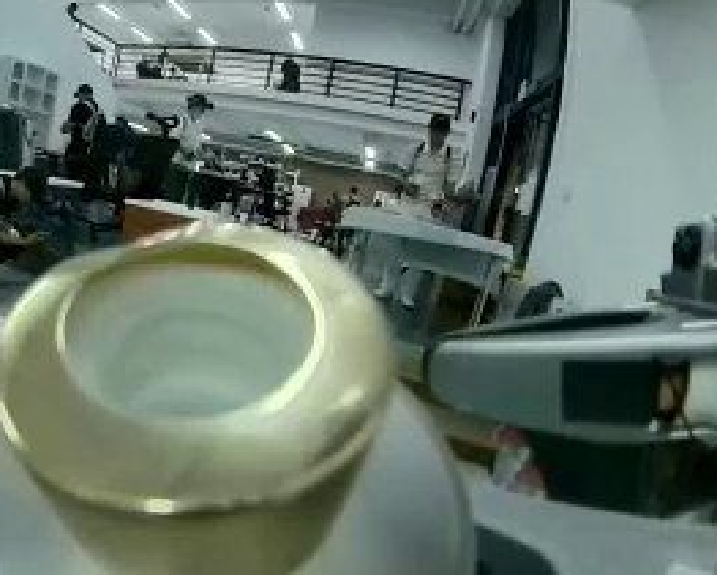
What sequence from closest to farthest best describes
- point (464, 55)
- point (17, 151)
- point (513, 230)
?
1. point (17, 151)
2. point (513, 230)
3. point (464, 55)

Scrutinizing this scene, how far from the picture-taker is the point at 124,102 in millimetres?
5007

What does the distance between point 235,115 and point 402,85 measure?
2.538 metres

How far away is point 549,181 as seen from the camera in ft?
11.167

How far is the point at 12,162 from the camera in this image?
8.371 feet

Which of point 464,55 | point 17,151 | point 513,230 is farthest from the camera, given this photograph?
point 464,55

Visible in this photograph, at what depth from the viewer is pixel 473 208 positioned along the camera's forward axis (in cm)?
579.2

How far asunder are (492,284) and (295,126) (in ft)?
13.267

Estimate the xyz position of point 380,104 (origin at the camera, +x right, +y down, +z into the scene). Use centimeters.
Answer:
(44.4, -267.8, 608.4)

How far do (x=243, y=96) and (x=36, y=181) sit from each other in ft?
14.443

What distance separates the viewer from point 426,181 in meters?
3.214

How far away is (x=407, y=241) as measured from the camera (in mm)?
3060

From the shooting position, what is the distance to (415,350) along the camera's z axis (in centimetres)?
263.8

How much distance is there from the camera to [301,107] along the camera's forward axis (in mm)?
5824

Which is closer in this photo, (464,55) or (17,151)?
(17,151)

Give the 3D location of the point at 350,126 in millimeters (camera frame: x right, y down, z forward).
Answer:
(-23, -2358, 6049)

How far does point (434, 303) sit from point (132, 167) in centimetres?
287.6

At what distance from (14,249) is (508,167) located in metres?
5.337

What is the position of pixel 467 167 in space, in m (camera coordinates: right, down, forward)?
(1.586, -1.644, 6.045)

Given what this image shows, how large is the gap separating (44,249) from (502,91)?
5.938 m

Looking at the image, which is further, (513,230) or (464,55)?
(464,55)

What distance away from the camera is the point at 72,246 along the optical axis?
8.101 ft
